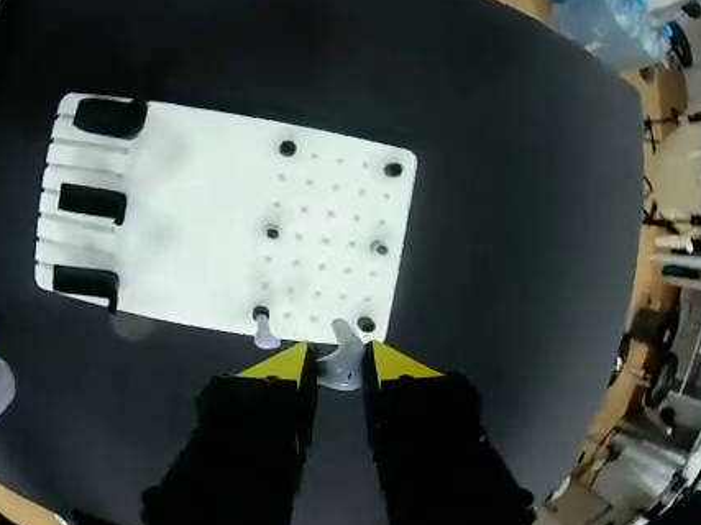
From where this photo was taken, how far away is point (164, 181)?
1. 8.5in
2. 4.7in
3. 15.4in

1.

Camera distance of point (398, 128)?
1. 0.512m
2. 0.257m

2.

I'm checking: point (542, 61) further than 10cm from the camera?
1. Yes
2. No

1.

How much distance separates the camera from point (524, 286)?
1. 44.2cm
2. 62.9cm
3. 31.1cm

3.

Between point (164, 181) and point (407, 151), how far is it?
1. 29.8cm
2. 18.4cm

2.

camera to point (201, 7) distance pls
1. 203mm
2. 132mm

1.

